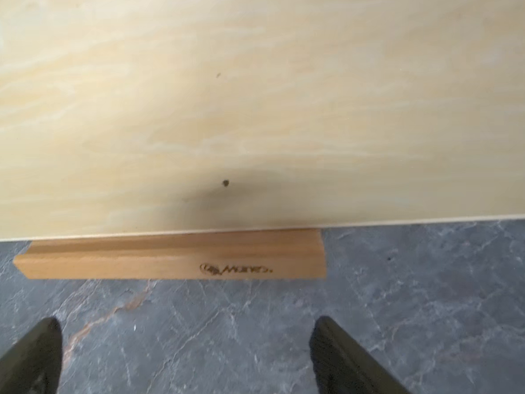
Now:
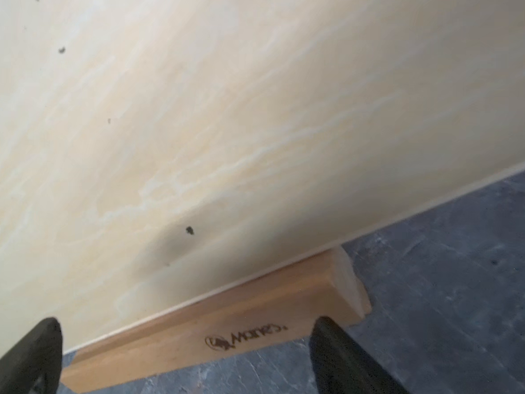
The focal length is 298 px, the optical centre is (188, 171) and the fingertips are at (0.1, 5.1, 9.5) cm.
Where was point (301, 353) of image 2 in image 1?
[244, 284]
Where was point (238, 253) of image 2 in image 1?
[252, 210]
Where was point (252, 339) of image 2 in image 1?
[240, 273]
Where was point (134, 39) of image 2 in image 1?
[292, 28]
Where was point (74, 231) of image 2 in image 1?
[109, 145]
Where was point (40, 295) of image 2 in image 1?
[22, 184]
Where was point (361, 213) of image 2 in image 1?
[353, 213]
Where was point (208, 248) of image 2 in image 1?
[230, 200]
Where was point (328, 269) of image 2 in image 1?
[317, 241]
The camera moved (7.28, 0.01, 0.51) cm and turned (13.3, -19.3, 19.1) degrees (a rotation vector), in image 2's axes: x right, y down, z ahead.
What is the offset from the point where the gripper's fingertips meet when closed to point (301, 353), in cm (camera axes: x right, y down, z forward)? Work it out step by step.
Same point in image 1: (244, 284)
Lens distortion: small
Without the rotation = (244, 284) rotated by (-13.3, 19.3, -19.1) degrees = (436, 347)
Parallax in x = 436 − 301 = 135 px
Pixels from centre = 436 − 188 = 248 px
Depth = (focal length × move right − pixels from centre × move ahead) ÷ parallax = (298 × 7.28 − 248 × 0.51) ÷ 135 = (2169.44 − 126.48) ÷ 135 = 2042.96 ÷ 135 = 15.1 cm
Right of the camera ≈ 5.7 cm
Down from the camera ≈ 8.6 cm
Offset = (right, down, depth) − fingertips = (5.7, 8.6, 15.1) − (0.1, 5.1, 9.5) = (5.6, 3.5, 5.6) cm
If I closed now, would that point be between the fingertips? no
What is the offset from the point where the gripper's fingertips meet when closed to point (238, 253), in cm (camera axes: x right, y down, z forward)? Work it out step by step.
Same point in image 1: (252, 210)
Lens distortion: small
Without the rotation = (252, 210) rotated by (-13.3, 19.3, -19.1) degrees = (401, 247)
Parallax in x = 401 − 238 = 163 px
Pixels from centre = 401 − 188 = 213 px
Depth = (focal length × move right − pixels from centre × move ahead) ÷ parallax = (298 × 7.28 − 213 × 0.51) ÷ 163 = (2169.44 − 108.63) ÷ 163 = 2060.81 ÷ 163 = 12.6 cm
Right of the camera ≈ 2.1 cm
Down from the camera ≈ 3.2 cm
Offset = (right, down, depth) − fingertips = (2.1, 3.2, 12.6) − (0.1, 5.1, 9.5) = (2.0, -1.9, 3.1) cm
If I closed now, would that point be between the fingertips? no
